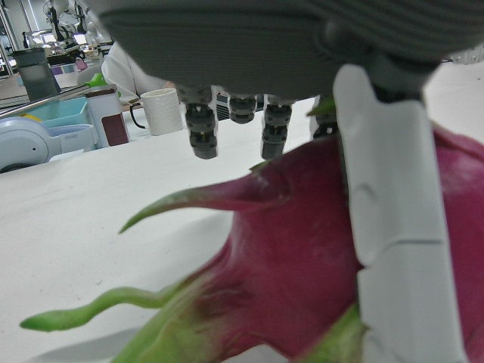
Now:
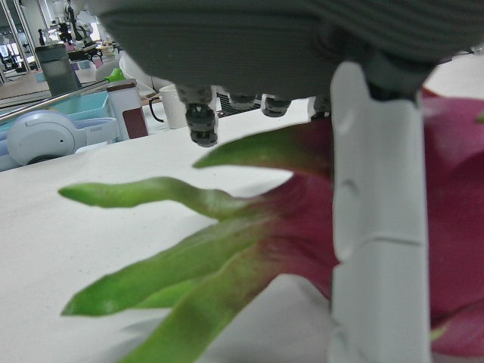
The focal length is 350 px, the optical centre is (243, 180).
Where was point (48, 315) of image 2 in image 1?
[0, 341]
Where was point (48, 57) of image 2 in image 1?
[26, 61]
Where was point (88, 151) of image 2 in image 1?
[62, 159]
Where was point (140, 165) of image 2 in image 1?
[114, 175]
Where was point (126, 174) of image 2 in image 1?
[99, 184]
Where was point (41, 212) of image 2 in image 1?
[5, 226]
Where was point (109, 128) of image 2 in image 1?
[85, 135]
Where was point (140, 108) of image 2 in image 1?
[120, 114]
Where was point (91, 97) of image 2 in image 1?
[69, 102]
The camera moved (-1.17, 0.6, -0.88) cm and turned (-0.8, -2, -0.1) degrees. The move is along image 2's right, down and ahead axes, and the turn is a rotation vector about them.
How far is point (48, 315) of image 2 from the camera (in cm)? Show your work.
Same point in image 1: (0, 341)
Lens distortion: small
With the camera's turn undone = (0, 341) rotated by (0.8, 2, 0.1) degrees = (19, 331)
Shift in x = 19 - 48 = -29 px
Pixels from centre = 19 - 243 = -224 px
Depth = (focal length × move right - pixels from centre × move ahead) / shift = (350 × (-1.17) - (-224) × (-0.88)) / (-29) = (-409.5 - 197.12) / (-29) = -606.62 / (-29) = 20.9 cm
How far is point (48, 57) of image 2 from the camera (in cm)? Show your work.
Same point in image 1: (26, 61)
Lens distortion: small
With the camera's turn undone = (26, 61) rotated by (0.8, 2, 0.1) degrees = (42, 58)
Shift in x = 42 - 48 = -6 px, too small to triangulate
Depth by eye ≈ 86.9 cm
